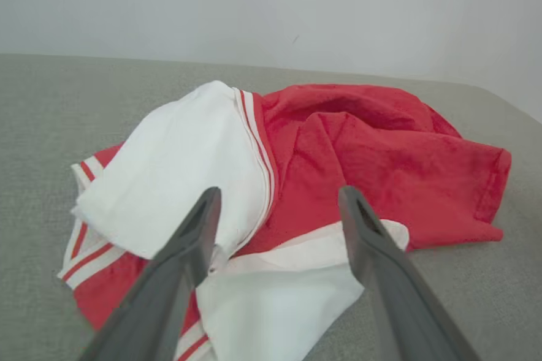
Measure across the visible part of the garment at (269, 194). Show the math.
True size ~ 17.1 cm
Edges: (198, 88), (346, 308)
Size in the image = sqrt((346 - 198)**2 + (308 - 88)**2) = 265 px
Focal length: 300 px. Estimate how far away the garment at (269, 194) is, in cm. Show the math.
Depth = focal length * true size / size in the image = 300 * 17.1 / 265 = 19.4 cm
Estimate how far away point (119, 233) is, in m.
0.145
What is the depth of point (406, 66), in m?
0.746
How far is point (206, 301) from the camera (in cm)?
14.9
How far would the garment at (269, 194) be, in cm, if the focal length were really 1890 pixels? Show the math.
Depth = focal length * true size / size in the image = 1890 * 17.1 / 265 = 122.0 cm
